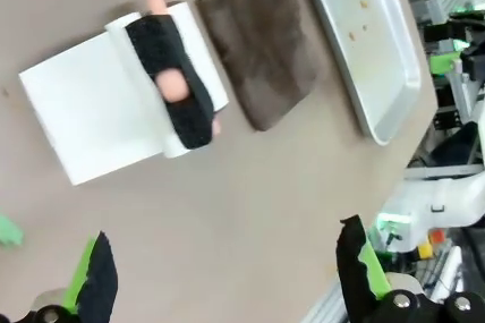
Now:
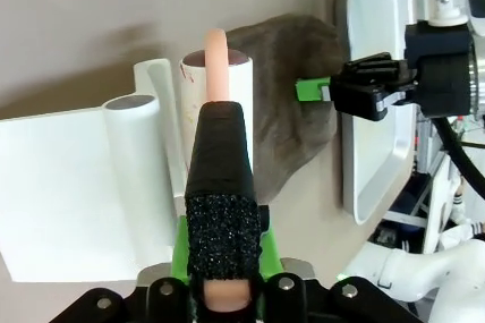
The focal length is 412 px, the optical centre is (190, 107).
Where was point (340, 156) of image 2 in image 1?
[344, 88]
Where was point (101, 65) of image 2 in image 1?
hidden
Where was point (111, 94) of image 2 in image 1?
hidden
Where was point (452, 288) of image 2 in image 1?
out of view
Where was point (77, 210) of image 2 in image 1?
[106, 106]
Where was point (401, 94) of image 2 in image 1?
moved
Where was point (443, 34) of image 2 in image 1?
moved
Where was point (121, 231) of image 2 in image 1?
[139, 113]
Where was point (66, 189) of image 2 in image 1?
[96, 93]
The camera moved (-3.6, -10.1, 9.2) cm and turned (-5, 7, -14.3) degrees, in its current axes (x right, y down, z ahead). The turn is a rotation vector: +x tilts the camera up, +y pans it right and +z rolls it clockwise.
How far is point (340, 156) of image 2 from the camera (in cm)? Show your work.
Same point in image 1: (344, 88)
Lens distortion: too large to triangulate
Depth ≈ 53.9 cm
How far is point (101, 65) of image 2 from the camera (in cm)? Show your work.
Same point in image 1: hidden, so can't triangulate
Depth ≈ 26.1 cm
